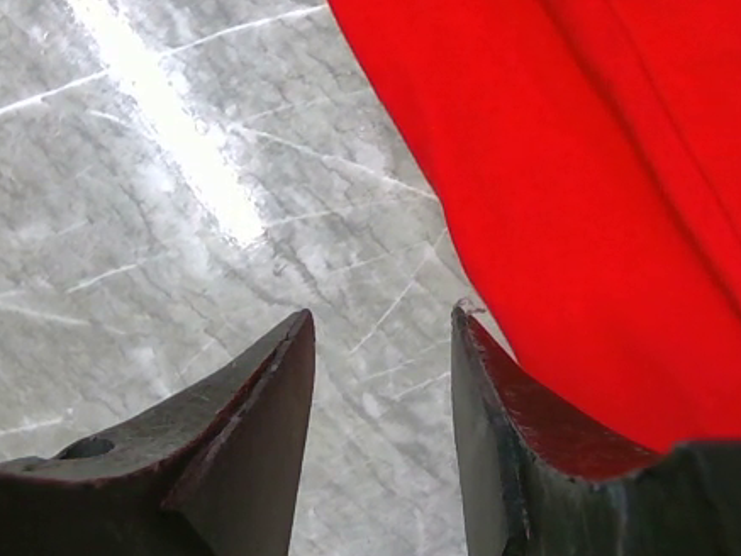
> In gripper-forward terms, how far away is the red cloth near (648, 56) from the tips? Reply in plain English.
The forward distance from the fingertips along the approach axis to the red cloth is 115 millimeters.
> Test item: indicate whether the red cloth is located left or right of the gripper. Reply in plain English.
The lateral correction needed for the red cloth is to the right.
